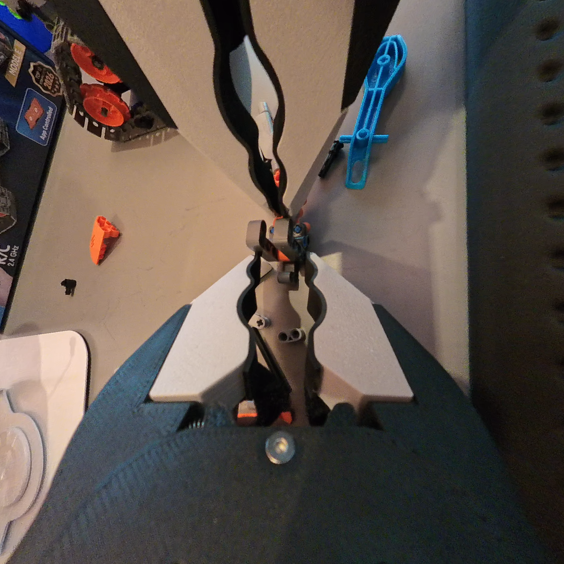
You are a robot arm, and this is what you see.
Is the spot at pixel (368, 158) out past 0.1 m from the camera? True or false? Answer: true
Which of the spot at pixel (252, 345) or the spot at pixel (369, 277) is the shorter distance from the camera? Answer: the spot at pixel (252, 345)
From the camera, how far is the spot at pixel (56, 123)? Use meters. Answer: approx. 0.287 m
Out of the spot at pixel (354, 62) and the spot at pixel (507, 55), which one is the farther away? Answer: the spot at pixel (507, 55)
